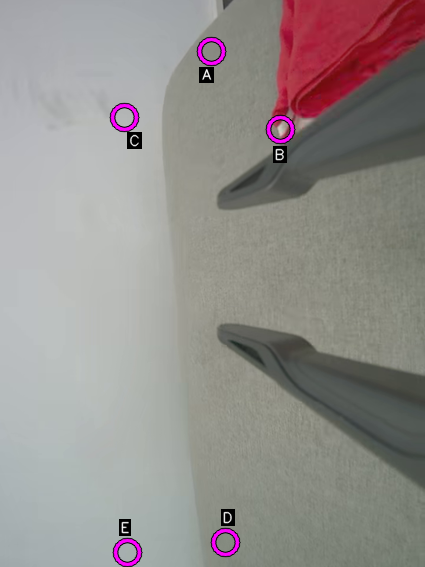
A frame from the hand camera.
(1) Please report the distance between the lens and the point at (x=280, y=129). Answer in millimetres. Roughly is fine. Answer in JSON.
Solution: {"estimate_mm": 210}
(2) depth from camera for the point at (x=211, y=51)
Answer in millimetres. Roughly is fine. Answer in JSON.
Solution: {"estimate_mm": 313}
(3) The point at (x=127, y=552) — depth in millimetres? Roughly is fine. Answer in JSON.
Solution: {"estimate_mm": 597}
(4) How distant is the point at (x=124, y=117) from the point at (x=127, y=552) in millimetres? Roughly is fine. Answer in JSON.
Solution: {"estimate_mm": 886}
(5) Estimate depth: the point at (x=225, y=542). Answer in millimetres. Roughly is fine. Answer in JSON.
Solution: {"estimate_mm": 394}
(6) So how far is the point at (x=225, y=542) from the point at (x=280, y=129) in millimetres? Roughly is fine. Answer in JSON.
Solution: {"estimate_mm": 504}
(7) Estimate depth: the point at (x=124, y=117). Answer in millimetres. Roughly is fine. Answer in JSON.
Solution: {"estimate_mm": 543}
